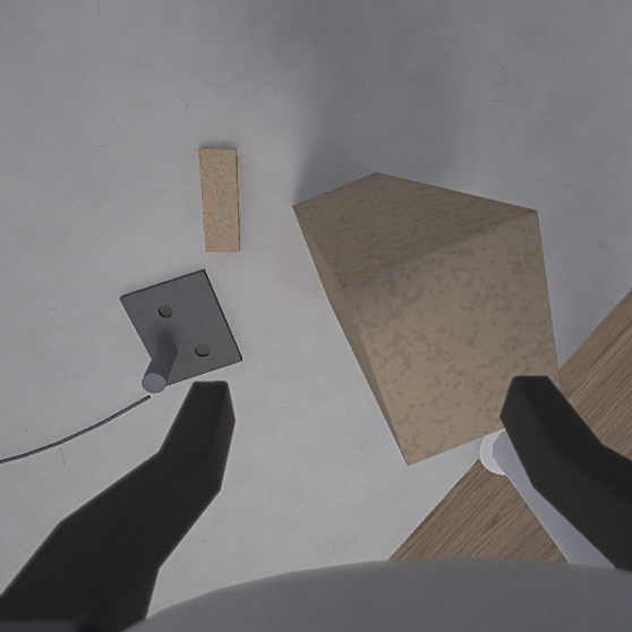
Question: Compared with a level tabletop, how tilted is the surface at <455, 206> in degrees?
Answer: roughly 90 degrees

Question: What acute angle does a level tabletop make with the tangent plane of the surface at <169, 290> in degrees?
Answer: roughly 1 degree

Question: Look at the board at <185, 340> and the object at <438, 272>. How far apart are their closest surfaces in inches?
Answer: roughly 4 in

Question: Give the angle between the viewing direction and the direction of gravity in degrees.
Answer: roughly 24 degrees

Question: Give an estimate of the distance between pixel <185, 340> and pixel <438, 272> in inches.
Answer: roughly 11 in

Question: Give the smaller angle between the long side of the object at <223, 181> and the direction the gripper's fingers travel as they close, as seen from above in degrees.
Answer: roughly 87 degrees

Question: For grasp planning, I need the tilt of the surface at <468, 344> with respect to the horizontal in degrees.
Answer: roughly 0 degrees

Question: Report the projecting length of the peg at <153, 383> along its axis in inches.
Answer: roughly 2 in

